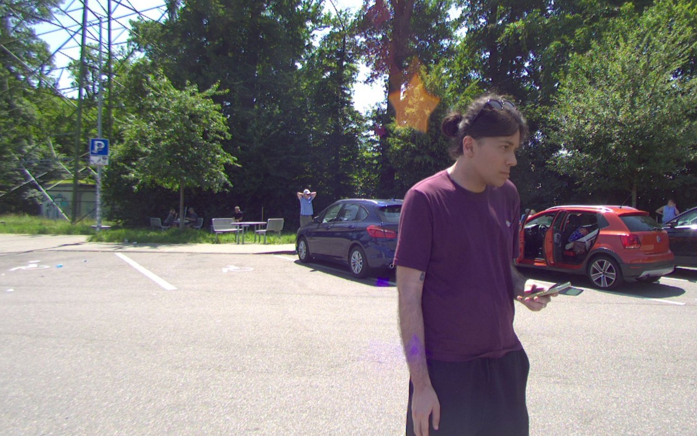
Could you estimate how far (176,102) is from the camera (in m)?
18.4

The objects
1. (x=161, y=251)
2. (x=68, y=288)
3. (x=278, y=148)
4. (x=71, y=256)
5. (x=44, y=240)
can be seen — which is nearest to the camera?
(x=68, y=288)

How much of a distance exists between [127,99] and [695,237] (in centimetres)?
2948

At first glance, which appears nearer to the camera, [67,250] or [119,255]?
[119,255]

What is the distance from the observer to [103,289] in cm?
808

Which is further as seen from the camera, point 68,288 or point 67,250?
point 67,250

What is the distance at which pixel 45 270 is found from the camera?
10.4m

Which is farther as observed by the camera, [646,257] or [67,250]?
[67,250]

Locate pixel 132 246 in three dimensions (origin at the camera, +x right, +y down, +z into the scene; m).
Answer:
(-6.95, 0.87, 15.50)

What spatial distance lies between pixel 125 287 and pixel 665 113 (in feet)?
54.3

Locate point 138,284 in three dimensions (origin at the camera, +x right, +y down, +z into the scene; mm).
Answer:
(-3770, 1134, 8654)

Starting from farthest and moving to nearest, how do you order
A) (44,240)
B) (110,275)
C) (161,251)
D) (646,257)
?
(44,240) > (161,251) > (110,275) > (646,257)

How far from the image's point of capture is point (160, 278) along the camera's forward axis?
363 inches

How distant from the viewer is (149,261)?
39.0 feet

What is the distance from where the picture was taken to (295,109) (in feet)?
99.9

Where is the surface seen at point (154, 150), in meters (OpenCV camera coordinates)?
(-7.45, -2.51, 18.29)

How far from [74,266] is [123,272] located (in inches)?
68.8

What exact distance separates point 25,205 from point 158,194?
26854 mm

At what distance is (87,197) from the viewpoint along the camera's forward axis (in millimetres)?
39423

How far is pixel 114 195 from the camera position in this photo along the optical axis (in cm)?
3148

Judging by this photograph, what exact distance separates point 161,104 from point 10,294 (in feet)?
40.1

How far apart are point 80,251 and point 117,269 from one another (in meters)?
4.85

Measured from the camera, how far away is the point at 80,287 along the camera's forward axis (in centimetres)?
832
